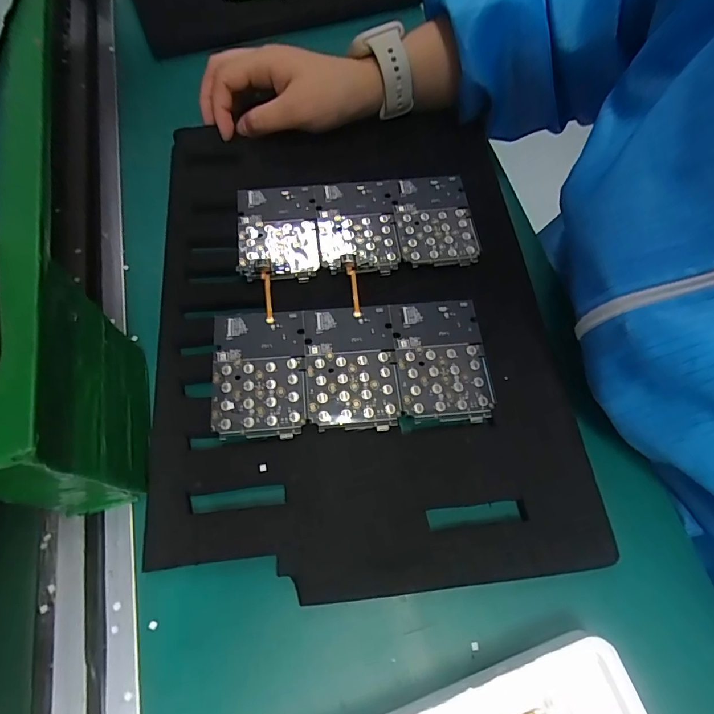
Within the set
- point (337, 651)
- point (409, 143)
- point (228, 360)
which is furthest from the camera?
point (409, 143)

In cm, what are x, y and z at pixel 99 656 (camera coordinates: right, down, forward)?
(-12.6, 14.6, 21.1)

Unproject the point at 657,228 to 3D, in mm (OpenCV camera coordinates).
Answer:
(142, -61, 209)

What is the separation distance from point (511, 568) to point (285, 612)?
4.71 inches

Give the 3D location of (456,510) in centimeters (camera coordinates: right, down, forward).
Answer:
(5.5, 8.5, 24.2)

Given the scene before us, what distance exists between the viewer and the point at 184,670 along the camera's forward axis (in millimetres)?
213

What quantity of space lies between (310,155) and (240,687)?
34.2cm

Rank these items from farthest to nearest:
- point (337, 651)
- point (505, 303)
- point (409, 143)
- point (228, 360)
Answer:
point (409, 143), point (505, 303), point (228, 360), point (337, 651)

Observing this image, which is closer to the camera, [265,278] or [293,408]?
[293,408]

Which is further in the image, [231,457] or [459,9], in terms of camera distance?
[459,9]

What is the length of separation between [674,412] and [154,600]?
10.60 inches

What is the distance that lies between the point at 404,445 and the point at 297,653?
11.9 centimetres

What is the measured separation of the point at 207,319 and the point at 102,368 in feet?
0.249

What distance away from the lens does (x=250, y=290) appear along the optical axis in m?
0.291

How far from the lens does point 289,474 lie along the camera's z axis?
0.804 feet

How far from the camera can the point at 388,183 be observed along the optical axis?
12.76 inches

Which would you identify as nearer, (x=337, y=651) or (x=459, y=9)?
(x=337, y=651)

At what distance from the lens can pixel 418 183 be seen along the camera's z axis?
326 mm

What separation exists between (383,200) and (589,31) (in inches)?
6.72

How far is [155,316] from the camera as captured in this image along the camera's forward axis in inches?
11.25

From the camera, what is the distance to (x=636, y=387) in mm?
212

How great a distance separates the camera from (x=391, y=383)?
0.263 meters

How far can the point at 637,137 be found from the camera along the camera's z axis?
21.6 cm
